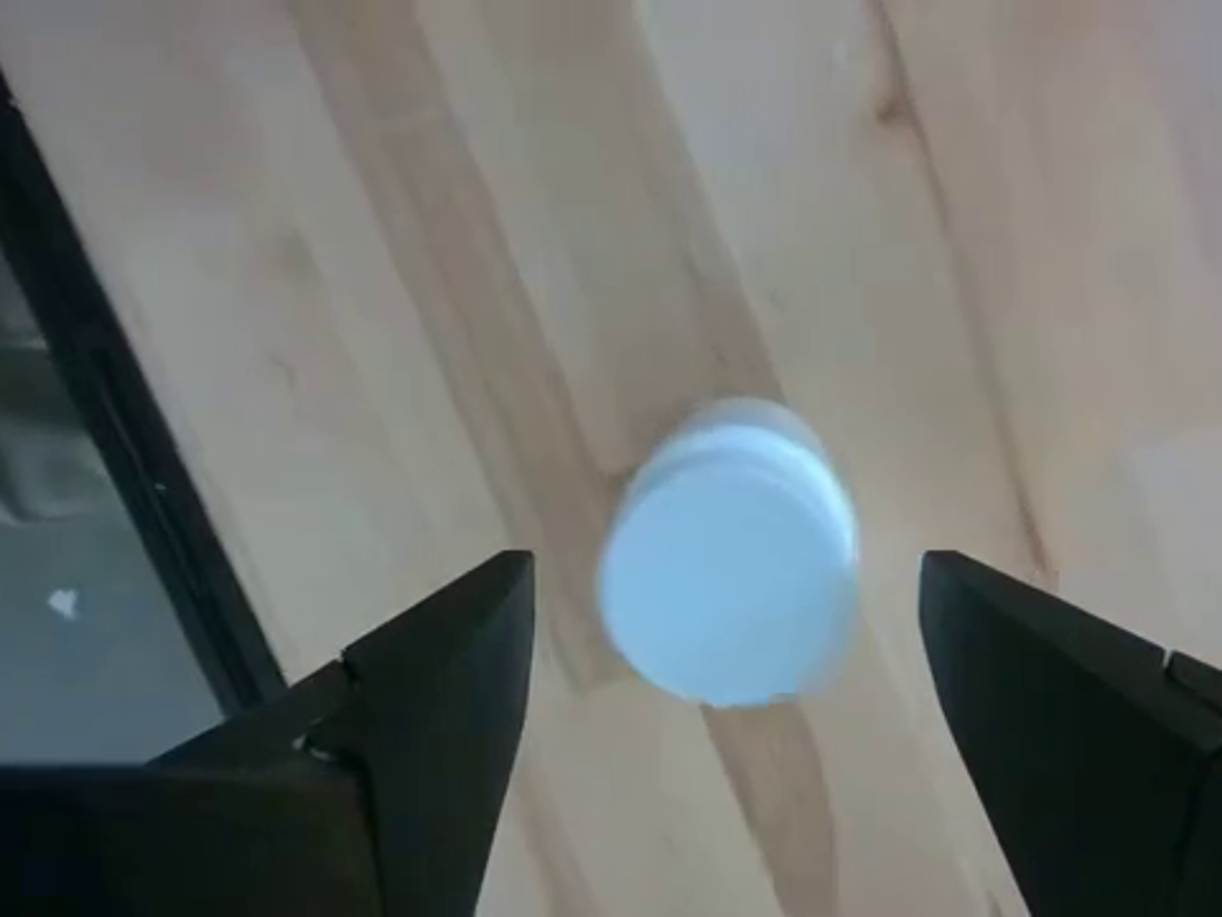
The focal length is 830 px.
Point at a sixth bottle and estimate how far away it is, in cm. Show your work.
Position in the image: (726, 554)
Edges: (604, 552), (859, 552)
Size in pixels = 859 - 604 = 255 px
Physical size ≈ 3.7 cm
Distance from the camera = focal length × physical size / size in pixels = 830 × 3.7 / 255 = 12.0 cm
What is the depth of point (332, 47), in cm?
18.0
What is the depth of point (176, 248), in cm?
19.2
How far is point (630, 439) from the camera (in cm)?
18.6
